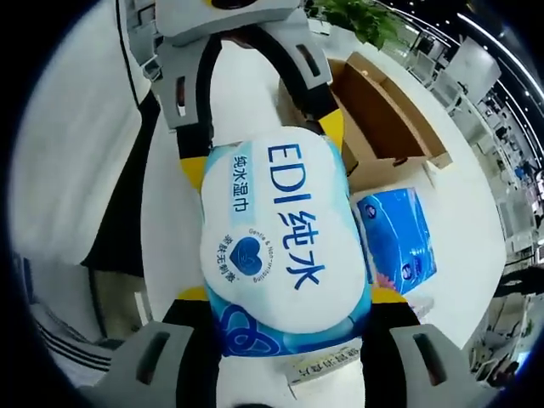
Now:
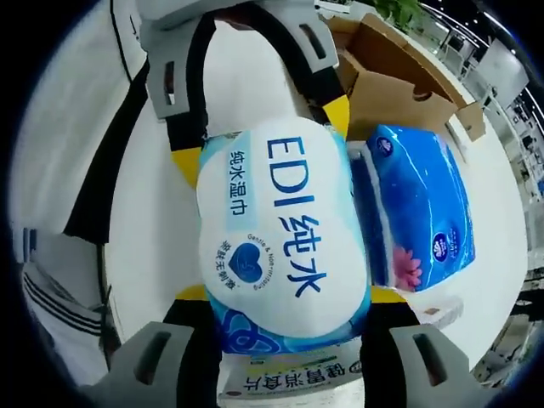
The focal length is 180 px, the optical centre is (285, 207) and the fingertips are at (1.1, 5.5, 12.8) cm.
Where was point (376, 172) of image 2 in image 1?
[364, 226]
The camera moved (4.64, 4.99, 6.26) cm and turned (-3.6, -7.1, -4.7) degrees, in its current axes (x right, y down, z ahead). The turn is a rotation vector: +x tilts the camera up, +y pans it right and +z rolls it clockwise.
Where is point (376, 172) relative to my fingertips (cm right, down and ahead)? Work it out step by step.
Same point in image 1: (364, 226)
Lens distortion: too large to triangulate
Estimated depth: about 13.4 cm
Right of the camera: about 7.6 cm
Down from the camera: about -2.8 cm
Offset = (right, down, depth) - fingertips = (7.6, -2.8, 13.4) - (1.1, 5.5, 12.8) = (6.5, -8.3, 0.6) cm
Between the fingers? no
